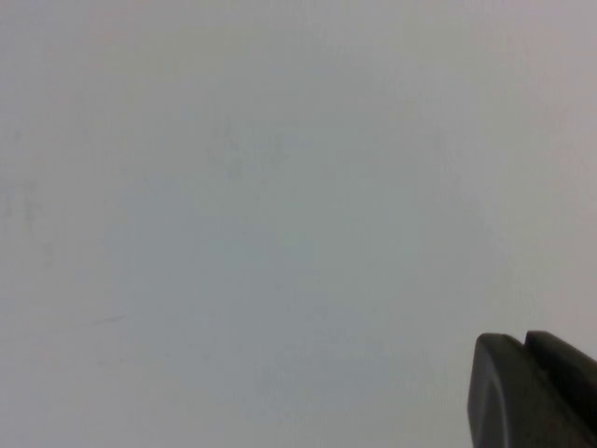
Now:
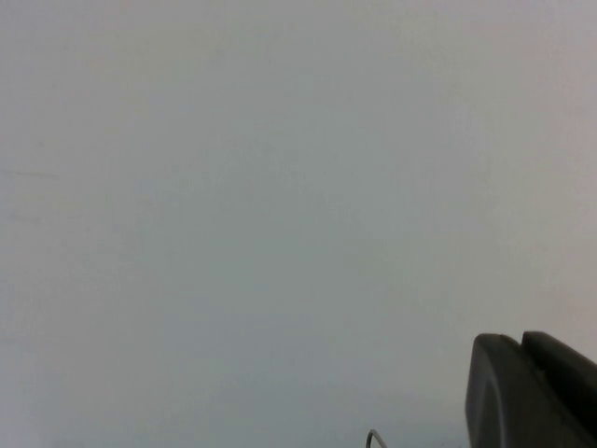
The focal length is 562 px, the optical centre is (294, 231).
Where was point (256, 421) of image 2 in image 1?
out of view
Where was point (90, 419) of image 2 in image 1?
out of view
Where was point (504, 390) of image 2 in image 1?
on the gripper
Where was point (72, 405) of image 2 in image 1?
out of view
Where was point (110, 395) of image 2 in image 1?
out of view
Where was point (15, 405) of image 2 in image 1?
out of view
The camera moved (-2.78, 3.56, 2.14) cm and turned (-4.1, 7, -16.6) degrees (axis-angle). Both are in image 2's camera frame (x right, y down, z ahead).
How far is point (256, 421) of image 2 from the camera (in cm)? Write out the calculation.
Match in image 1: out of view, so can't triangulate
Depth ≈ 52.8 cm
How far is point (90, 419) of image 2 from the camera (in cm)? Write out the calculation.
Match in image 1: out of view, so can't triangulate
Depth ≈ 54.5 cm
